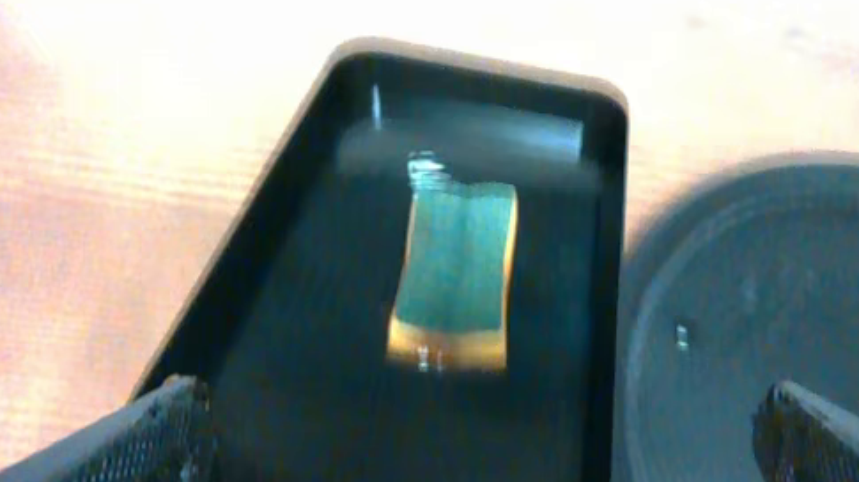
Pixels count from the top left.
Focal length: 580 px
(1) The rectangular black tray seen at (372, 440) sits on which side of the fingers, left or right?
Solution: Left.
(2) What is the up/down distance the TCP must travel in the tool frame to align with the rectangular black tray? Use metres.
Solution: 0.132 meters down.
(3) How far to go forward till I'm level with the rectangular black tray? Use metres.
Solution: Approximately 0.113 meters.
